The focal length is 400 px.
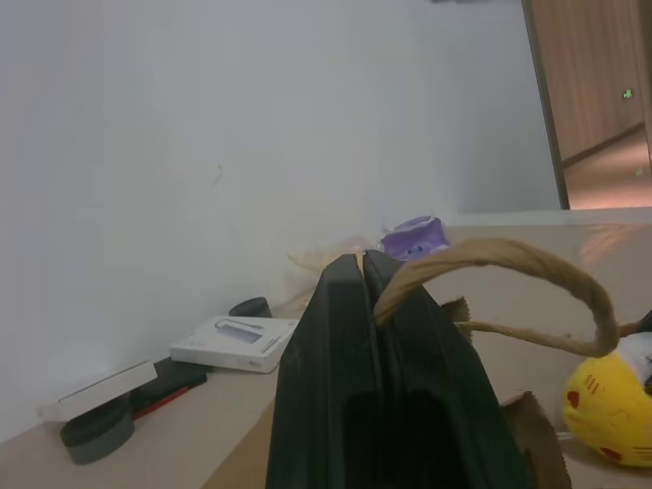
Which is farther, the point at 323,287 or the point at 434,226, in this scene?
the point at 434,226

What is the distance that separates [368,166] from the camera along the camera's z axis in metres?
0.82

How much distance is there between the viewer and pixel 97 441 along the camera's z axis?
0.43 meters

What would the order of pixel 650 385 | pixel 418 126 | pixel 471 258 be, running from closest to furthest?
1. pixel 471 258
2. pixel 650 385
3. pixel 418 126

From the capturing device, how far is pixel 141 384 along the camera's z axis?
465 millimetres

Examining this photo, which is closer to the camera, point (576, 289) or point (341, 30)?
point (576, 289)

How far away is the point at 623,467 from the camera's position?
23.5cm

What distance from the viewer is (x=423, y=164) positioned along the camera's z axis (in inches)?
34.80

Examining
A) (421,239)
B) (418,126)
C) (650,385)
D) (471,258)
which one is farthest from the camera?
(418,126)

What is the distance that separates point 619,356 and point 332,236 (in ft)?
1.87

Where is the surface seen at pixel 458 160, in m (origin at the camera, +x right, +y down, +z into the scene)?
(0.310, -0.199, 0.935)

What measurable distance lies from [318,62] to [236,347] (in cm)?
56.4

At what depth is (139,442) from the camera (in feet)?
1.42

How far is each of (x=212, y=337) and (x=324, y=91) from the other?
509 mm

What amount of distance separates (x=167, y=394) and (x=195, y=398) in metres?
0.04

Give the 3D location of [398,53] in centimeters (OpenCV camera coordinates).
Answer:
(15.5, -41.1, 85.1)

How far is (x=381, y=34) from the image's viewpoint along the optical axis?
2.732ft

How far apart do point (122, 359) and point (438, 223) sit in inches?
22.00

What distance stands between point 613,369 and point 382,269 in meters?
0.23

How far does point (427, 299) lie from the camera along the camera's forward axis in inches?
2.71

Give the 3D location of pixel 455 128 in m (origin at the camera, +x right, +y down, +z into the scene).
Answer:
(0.301, -0.272, 0.929)

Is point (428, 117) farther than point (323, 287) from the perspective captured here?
Yes

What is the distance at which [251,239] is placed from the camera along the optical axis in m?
0.69
